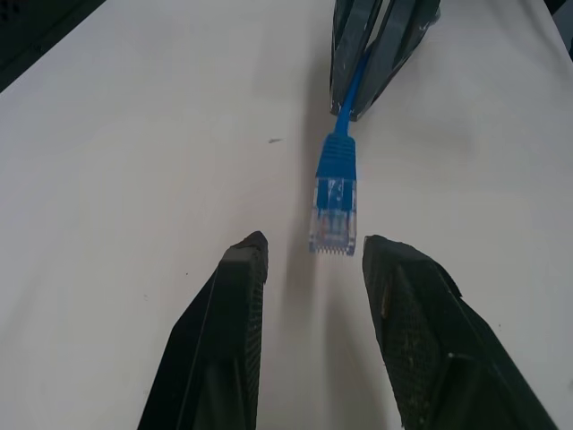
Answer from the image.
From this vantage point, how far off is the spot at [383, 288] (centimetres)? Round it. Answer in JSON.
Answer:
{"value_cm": 9}
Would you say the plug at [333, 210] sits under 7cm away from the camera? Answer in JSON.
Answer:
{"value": false}
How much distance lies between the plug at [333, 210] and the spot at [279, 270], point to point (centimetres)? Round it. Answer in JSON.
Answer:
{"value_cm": 6}
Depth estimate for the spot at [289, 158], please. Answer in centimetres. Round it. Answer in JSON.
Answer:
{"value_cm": 19}
